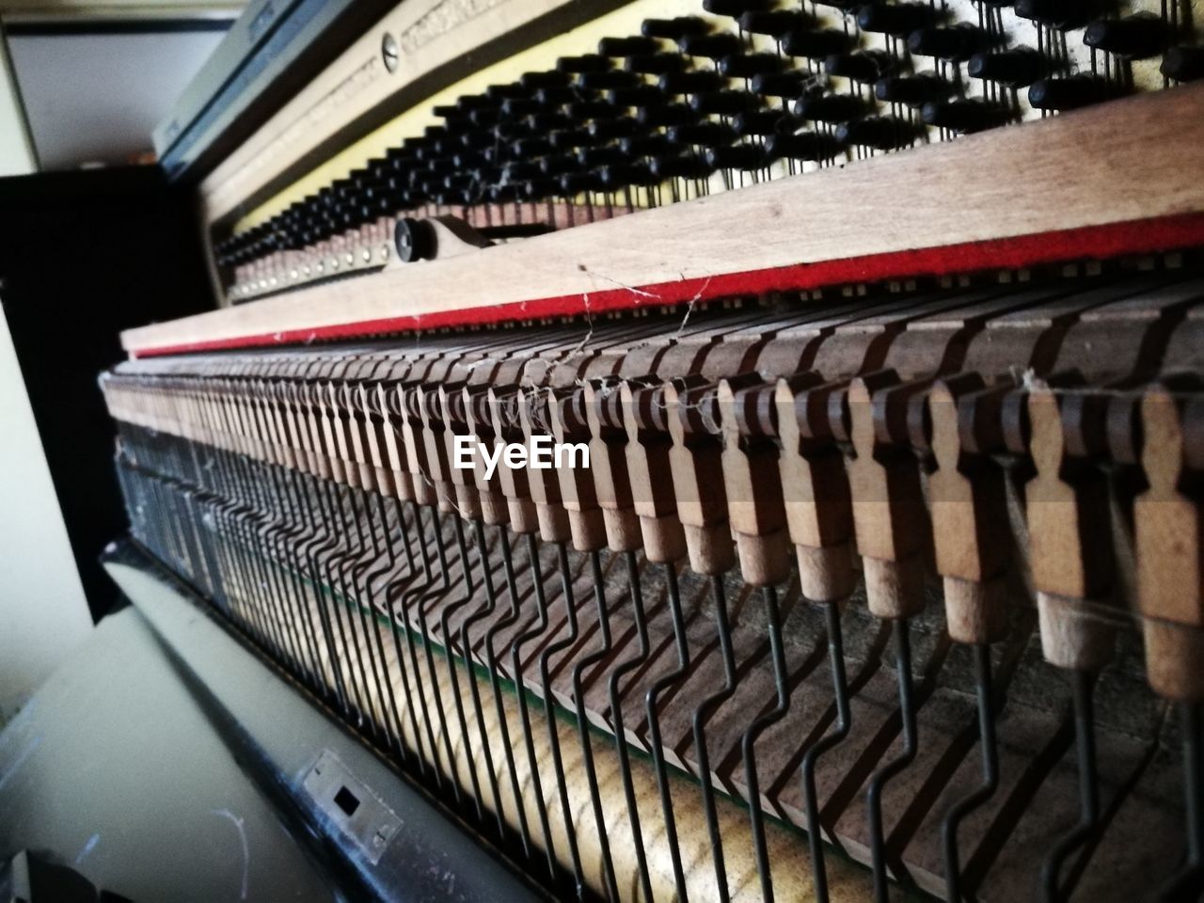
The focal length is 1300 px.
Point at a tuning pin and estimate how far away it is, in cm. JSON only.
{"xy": [1069, 91], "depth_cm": 37.9}
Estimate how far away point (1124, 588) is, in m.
0.296
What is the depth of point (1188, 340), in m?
0.291
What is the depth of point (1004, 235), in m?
0.332
